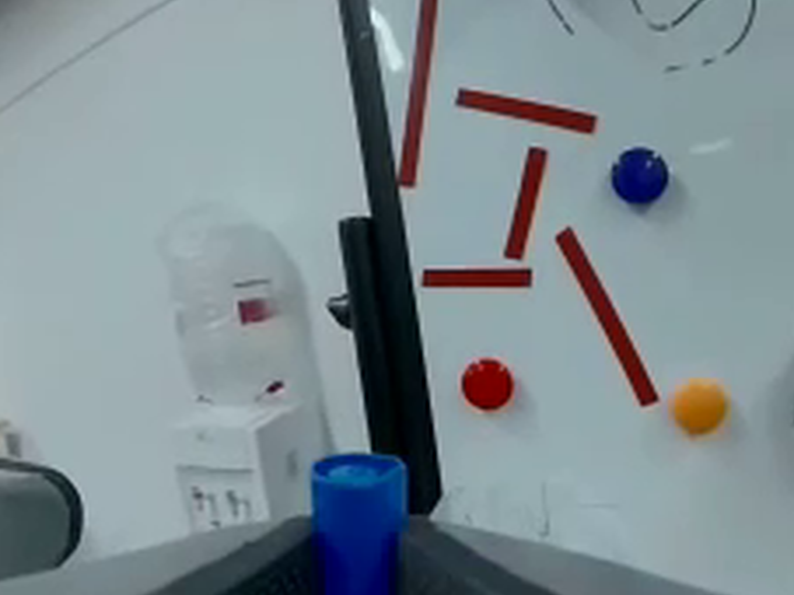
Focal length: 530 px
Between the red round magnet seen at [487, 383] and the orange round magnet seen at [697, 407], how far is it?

11.4 cm

